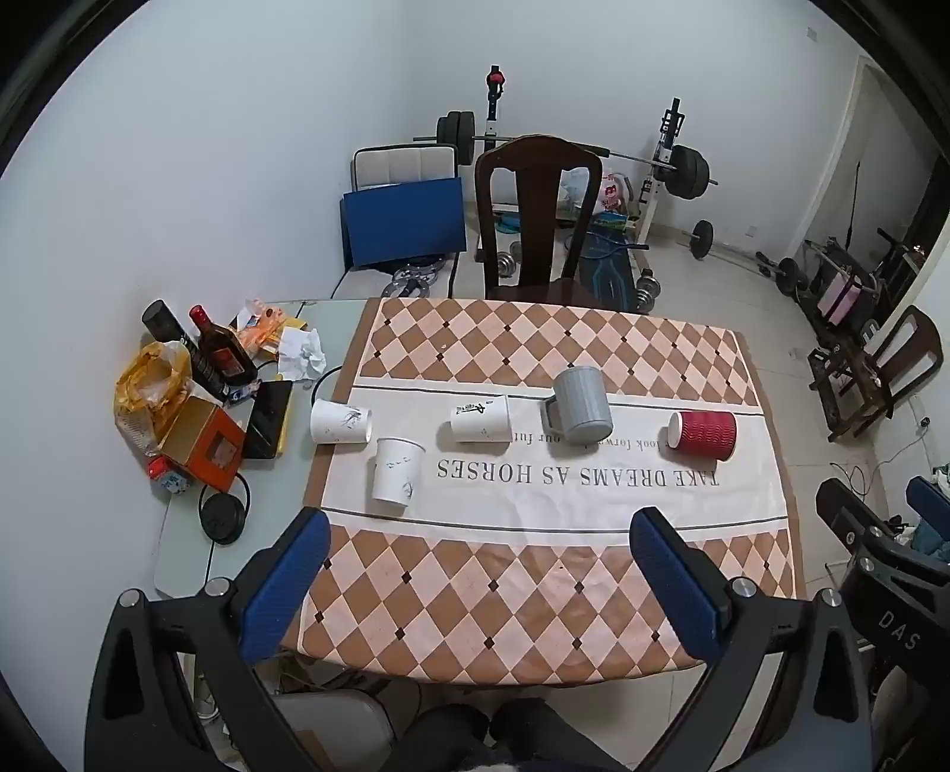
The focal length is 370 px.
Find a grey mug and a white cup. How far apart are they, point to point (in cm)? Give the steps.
Grey mug: at (580, 414), depth ~ 51.5 cm
White cup: at (395, 472), depth ~ 48.2 cm
Difference across the image ~ 27.3 cm
Depth difference = 51.5 - 48.2 = 3.3 cm
Total distance = sqrt(difference across the image**2 + depth difference**2) = sqrt(27.3**2 + 3.3**2) = 27.5 cm
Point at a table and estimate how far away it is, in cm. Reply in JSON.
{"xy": [179, 535], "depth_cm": 45.8}
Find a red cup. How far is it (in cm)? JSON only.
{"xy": [704, 435], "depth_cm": 50.3}
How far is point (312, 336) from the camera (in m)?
0.676
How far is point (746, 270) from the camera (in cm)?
211.1
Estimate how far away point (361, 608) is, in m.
0.429
